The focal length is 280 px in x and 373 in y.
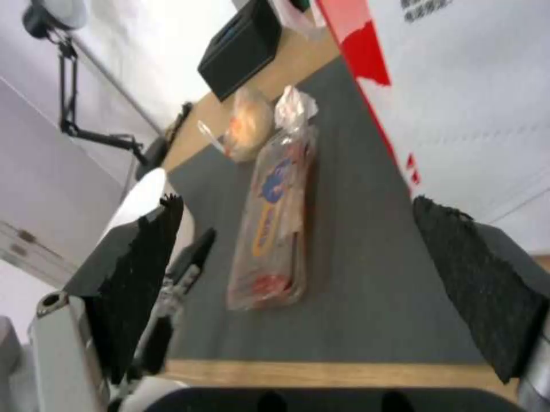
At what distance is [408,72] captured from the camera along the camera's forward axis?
15.6cm

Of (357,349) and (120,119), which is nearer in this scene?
(357,349)

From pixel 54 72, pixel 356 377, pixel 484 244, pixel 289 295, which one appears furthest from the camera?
pixel 54 72

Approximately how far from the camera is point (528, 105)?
0.136m

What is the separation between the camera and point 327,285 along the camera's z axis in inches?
11.51

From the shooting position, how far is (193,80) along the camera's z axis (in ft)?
3.113

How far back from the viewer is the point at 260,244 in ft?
1.074

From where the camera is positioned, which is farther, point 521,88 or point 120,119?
point 120,119

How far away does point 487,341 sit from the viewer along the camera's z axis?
83mm

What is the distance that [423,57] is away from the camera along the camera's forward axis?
148 millimetres

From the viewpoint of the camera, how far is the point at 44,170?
1.100m

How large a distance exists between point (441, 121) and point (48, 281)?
1.254 metres

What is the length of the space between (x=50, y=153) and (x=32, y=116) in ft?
0.414

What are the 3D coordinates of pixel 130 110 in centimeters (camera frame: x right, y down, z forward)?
(-55.5, -27.3, 105.4)

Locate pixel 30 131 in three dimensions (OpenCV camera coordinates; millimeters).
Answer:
(-984, -226, 1105)

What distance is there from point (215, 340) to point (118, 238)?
30.0 cm

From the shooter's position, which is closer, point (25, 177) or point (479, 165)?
point (479, 165)

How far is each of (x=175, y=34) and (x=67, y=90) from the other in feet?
1.224

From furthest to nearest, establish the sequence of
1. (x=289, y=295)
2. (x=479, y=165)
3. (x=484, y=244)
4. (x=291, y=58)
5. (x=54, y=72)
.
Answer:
(x=54, y=72)
(x=291, y=58)
(x=289, y=295)
(x=479, y=165)
(x=484, y=244)

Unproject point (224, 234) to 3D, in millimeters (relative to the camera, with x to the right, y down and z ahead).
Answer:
(-86, 35, 461)

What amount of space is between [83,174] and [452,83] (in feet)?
4.723

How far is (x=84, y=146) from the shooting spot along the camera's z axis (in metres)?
1.247

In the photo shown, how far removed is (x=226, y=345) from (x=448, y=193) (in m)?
0.274
